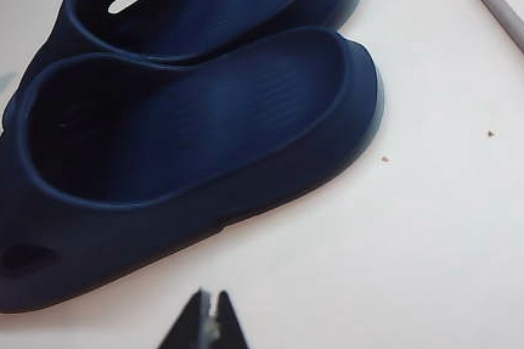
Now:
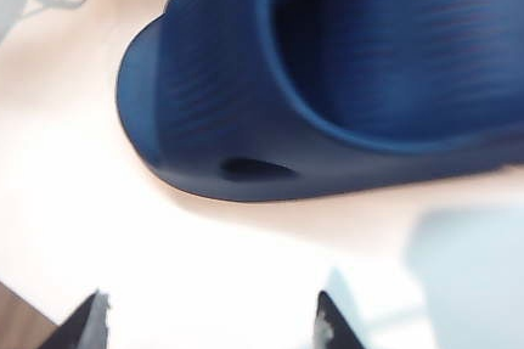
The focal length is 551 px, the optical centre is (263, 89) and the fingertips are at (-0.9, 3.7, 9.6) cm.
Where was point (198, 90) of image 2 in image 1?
out of view
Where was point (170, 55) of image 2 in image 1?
out of view
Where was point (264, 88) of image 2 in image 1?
[15, 172]
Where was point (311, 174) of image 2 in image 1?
[66, 251]
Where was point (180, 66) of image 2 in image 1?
out of view
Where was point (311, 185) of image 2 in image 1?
[73, 268]
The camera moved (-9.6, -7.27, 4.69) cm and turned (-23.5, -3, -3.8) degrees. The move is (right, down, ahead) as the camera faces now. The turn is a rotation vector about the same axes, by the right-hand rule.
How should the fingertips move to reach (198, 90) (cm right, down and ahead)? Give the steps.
Same point in image 1: out of view, so can't triangulate
Depth by eye ≈ 23.8 cm
Right of the camera = (x − centre x) × depth ÷ focal length = (198 − 263) × 23.8 ÷ 551 = -2.8 cm
Down from the camera = (y − centre y) × depth ÷ focal length = (90 − 89) × 23.8 ÷ 551 = 0.0 cm
Offset = (right, down, depth) − fingertips = (-2.8, 0.0, 23.8) − (-0.9, 3.7, 9.6) = (-1.9, -3.7, 14.2) cm
Would the fingertips close on that exact spot? no
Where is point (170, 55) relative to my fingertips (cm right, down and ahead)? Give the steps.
Same point in image 1: out of view, so can't triangulate
Depth by eye ≈ 26.1 cm
Right of the camera = (x − centre x) × depth ÷ focal length = (170 − 263) × 26.1 ÷ 551 = -4.4 cm
Down from the camera = (y − centre y) × depth ÷ focal length = (55 − 89) × 26.1 ÷ 551 = -1.6 cm
Offset = (right, down, depth) − fingertips = (-4.4, -1.6, 26.1) − (-0.9, 3.7, 9.6) = (-3.5, -5.3, 16.5) cm
Would the fingertips close on that exact spot? no
